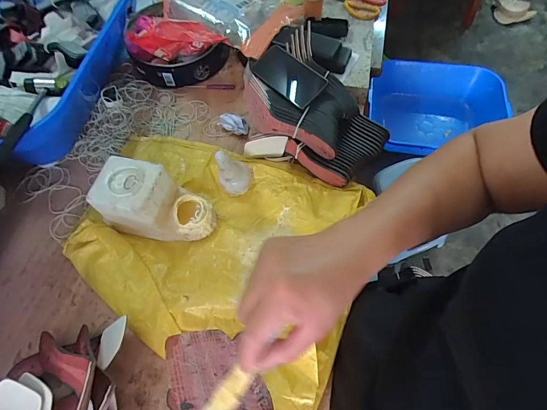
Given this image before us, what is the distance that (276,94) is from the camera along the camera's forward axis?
0.68 metres

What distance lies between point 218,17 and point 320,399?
2.860ft

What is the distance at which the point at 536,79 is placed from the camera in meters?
1.73

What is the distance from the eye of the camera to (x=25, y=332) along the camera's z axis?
620mm

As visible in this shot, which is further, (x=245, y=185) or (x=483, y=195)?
(x=245, y=185)

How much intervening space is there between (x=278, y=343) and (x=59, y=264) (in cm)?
60.0

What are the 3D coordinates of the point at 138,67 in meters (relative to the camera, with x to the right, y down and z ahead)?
(-0.352, -0.358, 0.892)

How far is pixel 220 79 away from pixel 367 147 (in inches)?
17.29

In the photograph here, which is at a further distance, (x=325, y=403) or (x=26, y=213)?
(x=26, y=213)

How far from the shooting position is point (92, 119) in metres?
0.86

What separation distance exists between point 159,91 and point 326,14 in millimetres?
483

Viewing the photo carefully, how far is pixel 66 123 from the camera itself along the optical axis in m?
0.81

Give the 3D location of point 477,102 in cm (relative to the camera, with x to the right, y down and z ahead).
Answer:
(94.8, -47.5, 159.0)

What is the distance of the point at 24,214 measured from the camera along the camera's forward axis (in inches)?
29.73

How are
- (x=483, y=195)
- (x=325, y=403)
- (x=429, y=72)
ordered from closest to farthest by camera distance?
(x=483, y=195), (x=325, y=403), (x=429, y=72)

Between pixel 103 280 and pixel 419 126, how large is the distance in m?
1.57

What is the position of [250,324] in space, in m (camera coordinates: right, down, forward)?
(-0.017, 0.091, 0.259)

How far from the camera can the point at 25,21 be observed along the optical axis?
2.880 ft

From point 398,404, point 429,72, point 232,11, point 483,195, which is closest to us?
point 398,404

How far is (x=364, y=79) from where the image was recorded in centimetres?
80.7

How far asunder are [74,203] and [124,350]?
1.125 ft

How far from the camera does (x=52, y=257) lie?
69.3 cm

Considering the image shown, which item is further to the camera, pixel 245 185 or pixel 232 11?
pixel 232 11
